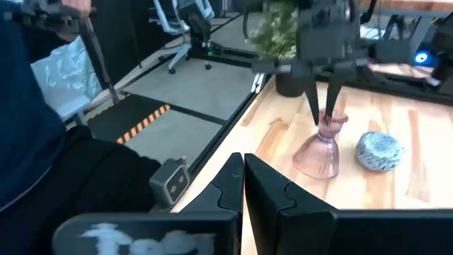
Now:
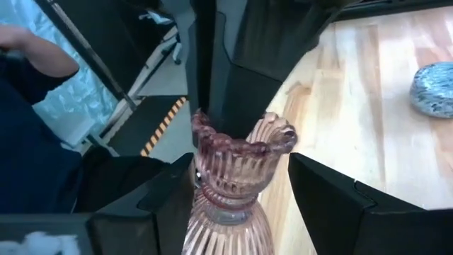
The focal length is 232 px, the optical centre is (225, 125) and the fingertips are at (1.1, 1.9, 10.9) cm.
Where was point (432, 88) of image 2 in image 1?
[369, 146]
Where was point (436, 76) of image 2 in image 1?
[374, 140]
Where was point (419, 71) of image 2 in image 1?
[364, 134]
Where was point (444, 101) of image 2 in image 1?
[374, 158]
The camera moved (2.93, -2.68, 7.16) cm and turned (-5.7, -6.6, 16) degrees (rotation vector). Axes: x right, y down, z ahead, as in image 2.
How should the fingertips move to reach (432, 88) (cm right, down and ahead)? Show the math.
In image 1: (369, 146)
Lens distortion: small
Corrected for the turn = (369, 146) rotated by (5.7, 6.6, -16) degrees = (407, 76)
Parallax in x = 407 − 432 = -25 px
Pixels from centre = 407 − 225 = 182 px
Depth = (focal length × move right − pixels from centre × move ahead) ÷ parallax = (232 × 2.93 − 182 × 7.16) ÷ (-25) = (679.76 − 1303.12) ÷ (-25) = -623.36 ÷ (-25) = 24.9 cm
Right of the camera ≈ 22.6 cm
Down from the camera ≈ -4.1 cm
From the fingertips = (right, down, depth) − fingertips = (22.6, -4.1, 24.9) − (1.1, 1.9, 10.9) = (21.5, -6.0, 14.0) cm
Between the fingers? no
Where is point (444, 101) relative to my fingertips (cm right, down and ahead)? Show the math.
In image 1: (374, 158)
Lens distortion: small
Corrected for the turn = (374, 158) rotated by (5.7, 6.6, -16) degrees = (415, 87)
Parallax in x = 415 − 444 = -29 px
Pixels from centre = 415 − 225 = 190 px
Depth = (focal length × move right − pixels from centre × move ahead) ÷ parallax = (232 × 2.93 − 190 × 7.16) ÷ (-29) = (679.76 − 1360.4) ÷ (-29) = -680.64 ÷ (-29) = 23.5 cm
Right of the camera ≈ 22.6 cm
Down from the camera ≈ -2.5 cm
From the fingertips = (right, down, depth) − fingertips = (22.6, -2.5, 23.5) − (1.1, 1.9, 10.9) = (21.5, -4.4, 12.6) cm
Between the fingers? no
